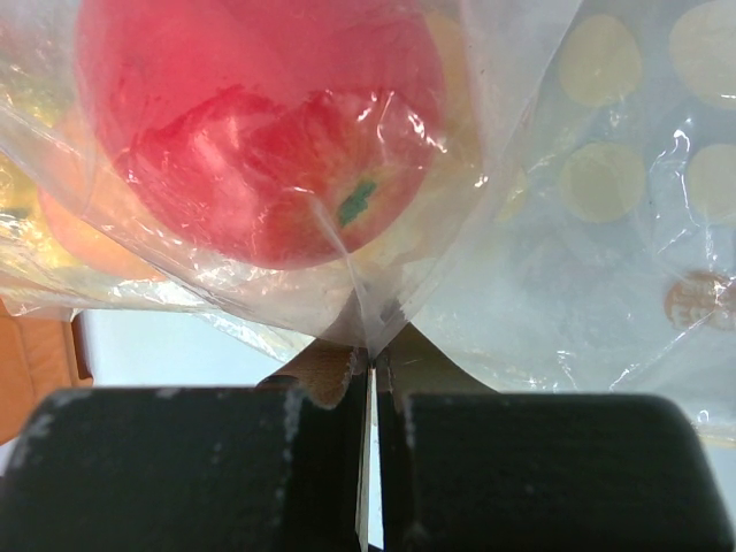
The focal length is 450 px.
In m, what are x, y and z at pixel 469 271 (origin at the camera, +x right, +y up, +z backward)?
(0.037, 0.006, -0.184)

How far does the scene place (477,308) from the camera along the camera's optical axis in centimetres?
19.0

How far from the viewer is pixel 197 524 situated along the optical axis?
3.1cm

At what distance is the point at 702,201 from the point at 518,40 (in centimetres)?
8.1

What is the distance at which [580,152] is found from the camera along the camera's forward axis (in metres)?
0.148

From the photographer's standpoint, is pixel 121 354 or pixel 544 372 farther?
pixel 121 354

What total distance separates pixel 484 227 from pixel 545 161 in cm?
3.3

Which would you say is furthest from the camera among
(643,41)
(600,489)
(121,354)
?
(121,354)

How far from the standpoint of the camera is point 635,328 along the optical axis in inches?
6.54

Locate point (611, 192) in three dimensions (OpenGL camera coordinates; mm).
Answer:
(77, 32, -148)

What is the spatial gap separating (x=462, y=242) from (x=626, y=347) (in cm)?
7.4

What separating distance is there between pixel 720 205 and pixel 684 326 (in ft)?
0.144

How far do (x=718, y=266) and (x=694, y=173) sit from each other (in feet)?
0.119

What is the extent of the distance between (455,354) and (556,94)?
4.49 inches

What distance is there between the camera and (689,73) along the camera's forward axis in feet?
0.448

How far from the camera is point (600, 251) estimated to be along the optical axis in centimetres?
15.6

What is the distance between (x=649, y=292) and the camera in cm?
15.9

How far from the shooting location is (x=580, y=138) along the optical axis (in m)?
0.147

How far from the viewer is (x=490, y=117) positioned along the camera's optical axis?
0.525 ft

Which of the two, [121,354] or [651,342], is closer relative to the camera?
[651,342]

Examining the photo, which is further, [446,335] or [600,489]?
[446,335]

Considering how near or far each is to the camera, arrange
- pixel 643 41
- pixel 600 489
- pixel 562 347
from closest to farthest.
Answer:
pixel 600 489, pixel 643 41, pixel 562 347

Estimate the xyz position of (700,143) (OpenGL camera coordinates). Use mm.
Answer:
(102, 47, -141)
